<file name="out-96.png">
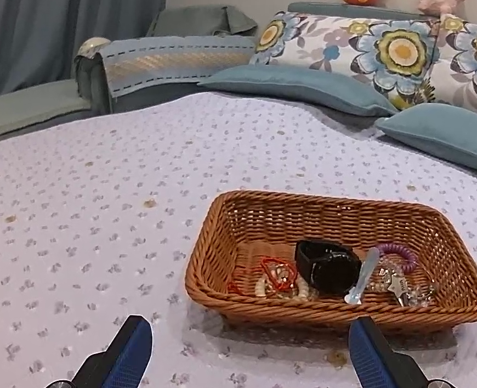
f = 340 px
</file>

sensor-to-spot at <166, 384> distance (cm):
23.3
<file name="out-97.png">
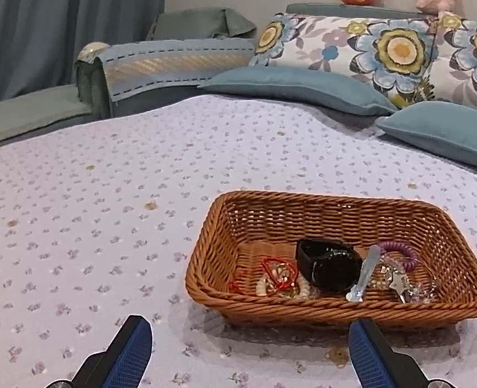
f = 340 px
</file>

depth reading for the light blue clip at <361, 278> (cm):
31.7
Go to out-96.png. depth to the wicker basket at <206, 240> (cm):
32.5
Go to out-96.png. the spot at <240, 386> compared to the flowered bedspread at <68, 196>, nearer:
spot at <240, 386>
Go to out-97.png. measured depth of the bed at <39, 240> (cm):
40.3
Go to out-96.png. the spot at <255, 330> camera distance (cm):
29.9
